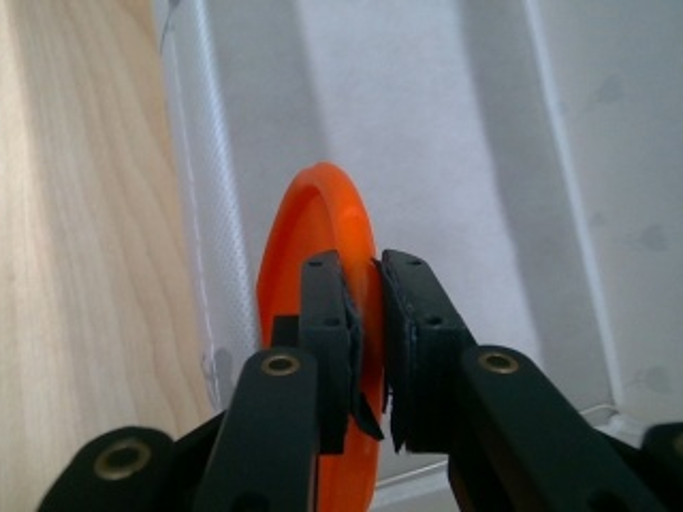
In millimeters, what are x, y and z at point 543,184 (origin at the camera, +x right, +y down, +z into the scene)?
(147, -52, 344)

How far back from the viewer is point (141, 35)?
0.931 feet

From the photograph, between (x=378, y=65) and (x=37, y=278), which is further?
(x=378, y=65)

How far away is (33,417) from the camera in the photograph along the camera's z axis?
24.3cm

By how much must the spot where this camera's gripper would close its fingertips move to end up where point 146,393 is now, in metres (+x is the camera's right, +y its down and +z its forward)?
(-0.115, 0.072, 0.147)

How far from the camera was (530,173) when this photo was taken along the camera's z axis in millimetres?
342

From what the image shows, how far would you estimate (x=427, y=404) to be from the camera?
3.22 inches

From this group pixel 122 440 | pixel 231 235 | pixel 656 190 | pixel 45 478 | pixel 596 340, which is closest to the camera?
pixel 122 440

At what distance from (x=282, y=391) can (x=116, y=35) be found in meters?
0.296

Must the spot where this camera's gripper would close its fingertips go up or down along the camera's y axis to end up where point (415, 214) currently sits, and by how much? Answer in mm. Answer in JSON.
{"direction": "up", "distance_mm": 34}

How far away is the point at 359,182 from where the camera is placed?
1.012 feet

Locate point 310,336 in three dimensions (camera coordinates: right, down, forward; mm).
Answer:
(-5, 14, 80)

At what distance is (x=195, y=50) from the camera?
3.78 inches

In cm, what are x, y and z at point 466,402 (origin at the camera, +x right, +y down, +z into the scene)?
(1.9, 2.2, 7.1)

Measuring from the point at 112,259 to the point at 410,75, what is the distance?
0.232 metres

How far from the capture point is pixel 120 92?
0.906 feet

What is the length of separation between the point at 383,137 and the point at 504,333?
15.7cm

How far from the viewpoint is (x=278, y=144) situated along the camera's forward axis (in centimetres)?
29.8

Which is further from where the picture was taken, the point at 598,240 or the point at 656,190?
the point at 598,240

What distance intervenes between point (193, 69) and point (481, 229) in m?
0.263

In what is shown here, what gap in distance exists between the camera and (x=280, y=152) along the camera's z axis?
297 millimetres

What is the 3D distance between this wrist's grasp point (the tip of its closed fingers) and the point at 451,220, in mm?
223

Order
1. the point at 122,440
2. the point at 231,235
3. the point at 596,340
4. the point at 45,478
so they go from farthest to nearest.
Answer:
the point at 596,340
the point at 45,478
the point at 231,235
the point at 122,440

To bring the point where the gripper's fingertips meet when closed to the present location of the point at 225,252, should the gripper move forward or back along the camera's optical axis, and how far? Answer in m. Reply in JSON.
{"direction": "back", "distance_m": 0.021}

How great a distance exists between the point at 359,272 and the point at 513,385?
5.5 cm

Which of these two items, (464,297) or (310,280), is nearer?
(310,280)
